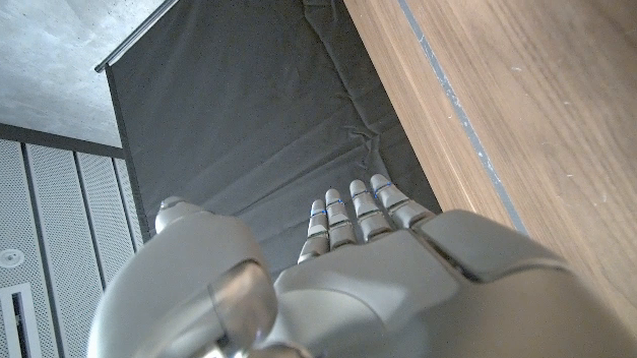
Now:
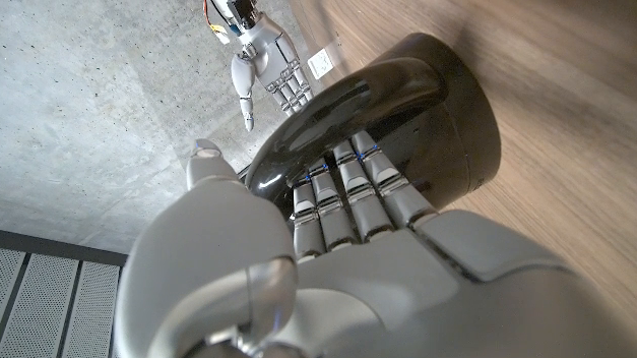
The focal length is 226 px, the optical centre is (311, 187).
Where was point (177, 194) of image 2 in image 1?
[66, 40]
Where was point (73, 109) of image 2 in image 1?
out of view
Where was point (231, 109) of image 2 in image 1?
out of view
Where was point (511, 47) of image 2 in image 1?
out of view
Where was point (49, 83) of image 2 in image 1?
out of view
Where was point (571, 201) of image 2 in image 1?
out of view
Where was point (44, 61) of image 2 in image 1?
out of view
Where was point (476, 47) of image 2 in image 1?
out of view
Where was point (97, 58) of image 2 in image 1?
out of view
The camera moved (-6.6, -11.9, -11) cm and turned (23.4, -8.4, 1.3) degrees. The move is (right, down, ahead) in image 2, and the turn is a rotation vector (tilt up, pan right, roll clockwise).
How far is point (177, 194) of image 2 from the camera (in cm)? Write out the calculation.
In image 1: (66, 40)
Lens distortion: small, but non-square pixels can throw off triangulation
Depth ~ 123.4 cm
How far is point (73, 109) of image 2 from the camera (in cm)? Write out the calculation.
In image 1: out of view, so can't triangulate
Depth ~ 78.3 cm
